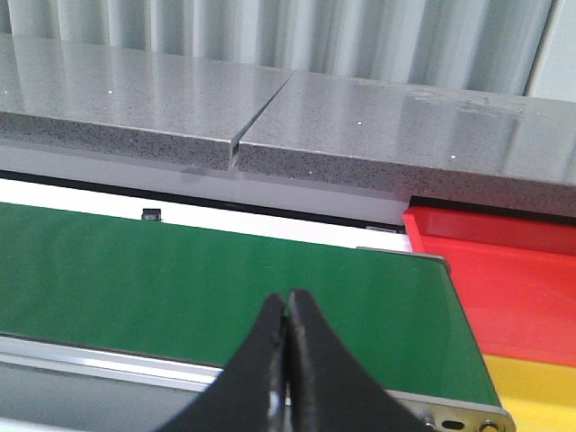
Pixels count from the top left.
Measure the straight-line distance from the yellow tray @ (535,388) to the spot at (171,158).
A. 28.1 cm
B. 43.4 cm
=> B. 43.4 cm
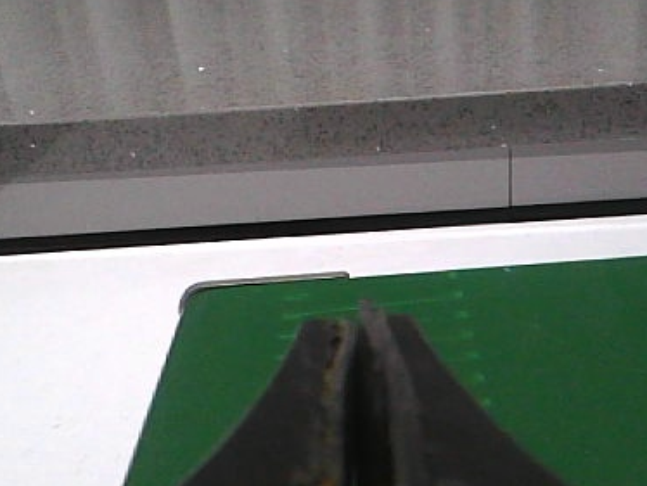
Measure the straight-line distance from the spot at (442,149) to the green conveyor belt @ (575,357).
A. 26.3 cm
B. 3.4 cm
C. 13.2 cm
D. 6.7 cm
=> A. 26.3 cm
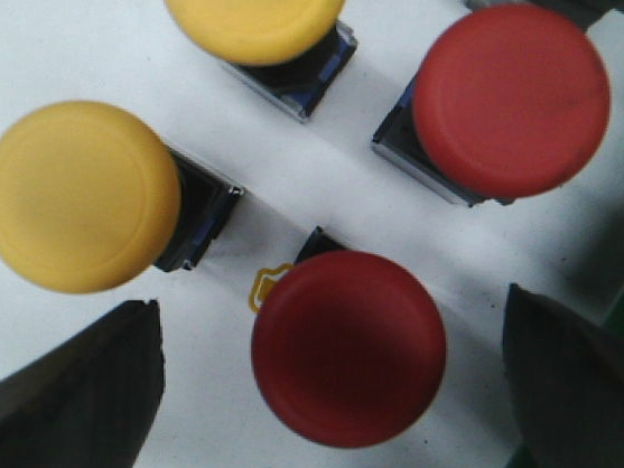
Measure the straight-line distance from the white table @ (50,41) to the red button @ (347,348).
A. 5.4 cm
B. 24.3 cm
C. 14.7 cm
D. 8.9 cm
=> C. 14.7 cm
